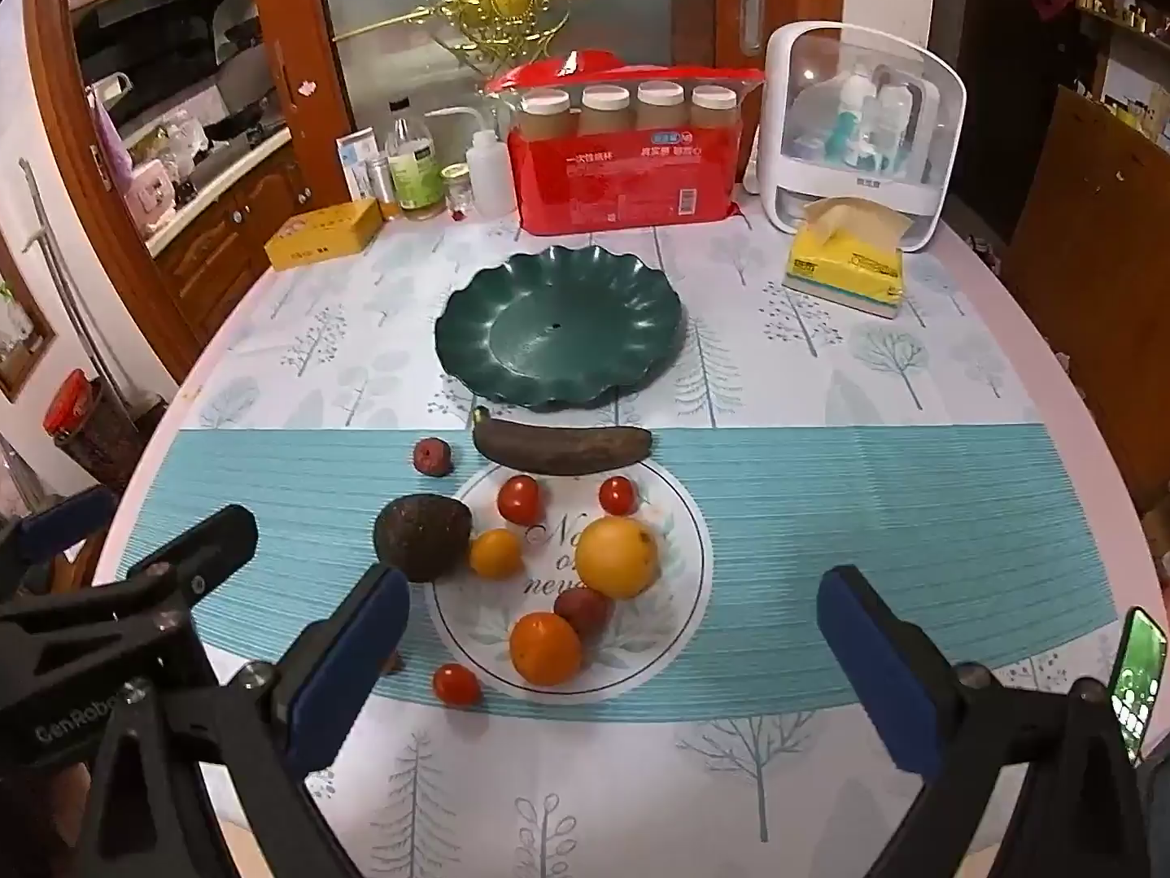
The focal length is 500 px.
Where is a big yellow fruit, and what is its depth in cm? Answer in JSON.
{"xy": [617, 548], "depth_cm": 29.2}
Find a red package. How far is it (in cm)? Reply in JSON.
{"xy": [640, 177], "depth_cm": 55.4}
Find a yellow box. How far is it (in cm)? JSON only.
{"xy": [328, 233], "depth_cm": 60.9}
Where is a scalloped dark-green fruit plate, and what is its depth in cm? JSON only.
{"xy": [550, 329], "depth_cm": 48.4}
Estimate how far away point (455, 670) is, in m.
0.267
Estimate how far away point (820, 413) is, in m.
0.410
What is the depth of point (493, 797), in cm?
23.1
